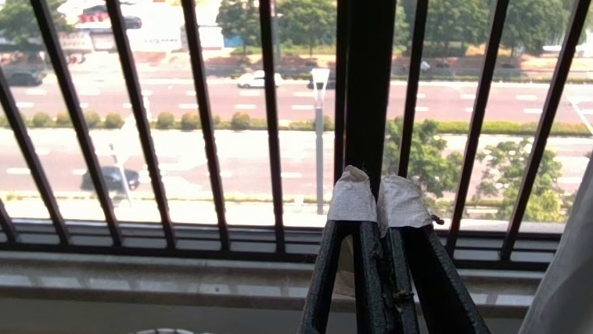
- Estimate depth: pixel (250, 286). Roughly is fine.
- 116 cm
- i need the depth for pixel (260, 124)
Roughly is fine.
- 103 cm
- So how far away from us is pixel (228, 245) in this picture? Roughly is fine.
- 118 cm
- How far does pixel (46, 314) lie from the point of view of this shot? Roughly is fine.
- 125 cm
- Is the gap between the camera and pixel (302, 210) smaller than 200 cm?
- yep
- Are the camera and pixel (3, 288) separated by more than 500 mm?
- yep
